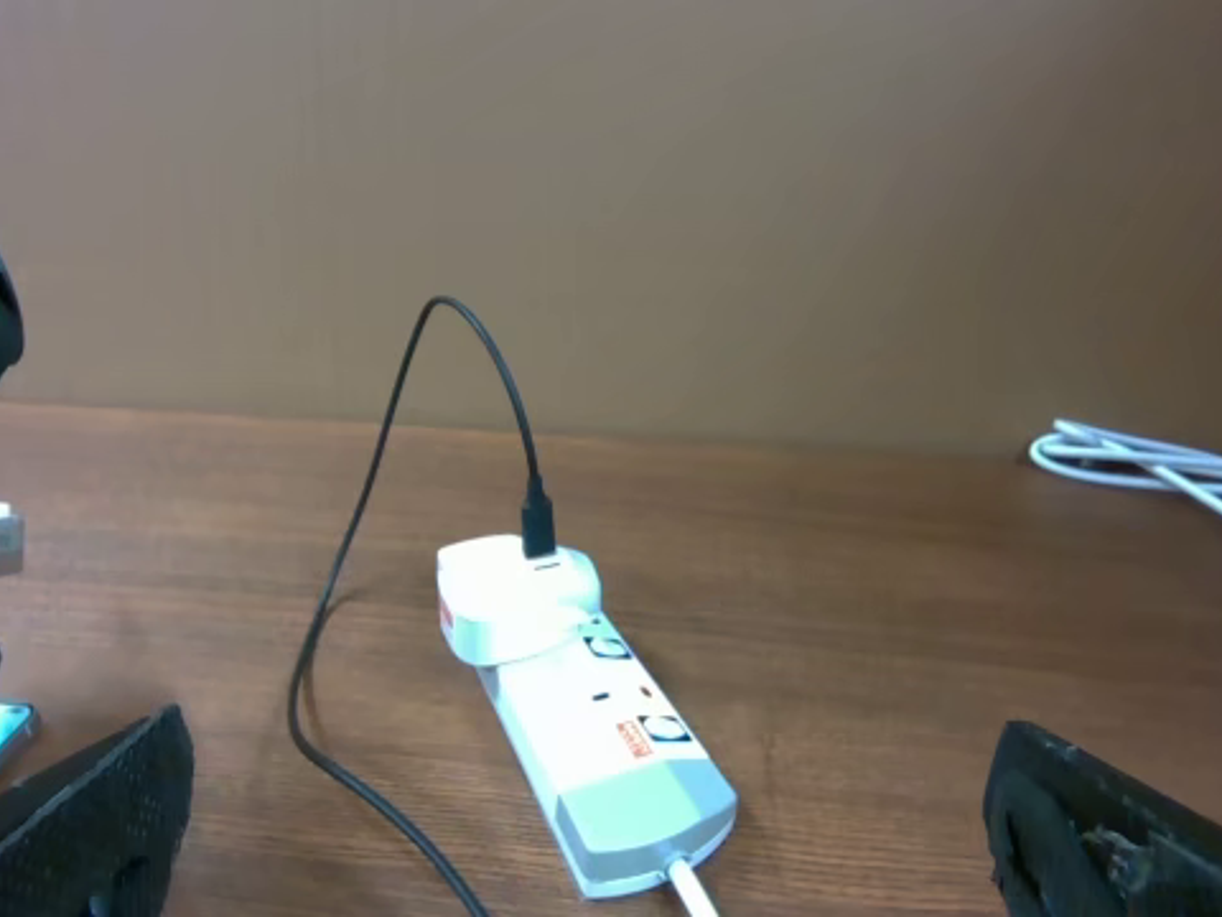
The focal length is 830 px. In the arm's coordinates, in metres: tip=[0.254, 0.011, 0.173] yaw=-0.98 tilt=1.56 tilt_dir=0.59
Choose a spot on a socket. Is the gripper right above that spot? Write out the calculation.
Socket: at (586, 727)
Spot straight below the gripper: below the picture
Offset right in the picture ≈ 0.006 m
Offset up in the picture ≈ 0.176 m
Picture right, in the arm's axes = (cos(yaw), sin(yaw)) = (cos(-0.98), sin(-0.98)) = (0.557, -0.830)
Picture up, in the arm's axes = (-sin(yaw), cos(yaw)) = (0.830, 0.557)
Move = offset right · picture right + offset up · picture up = 0.006 · (0.557, -0.830) + 0.176 · (0.830, 0.557) = (0.149, 0.093) m
New position = tip + move = (0.254, 0.011) + (0.149, 0.093) = (0.403, 0.104) m
Length of the move = √(0.149² + 0.093²) = 0.176 m
Lined up (within 0.02 m)? 0.176 ≥ 0.02, so no
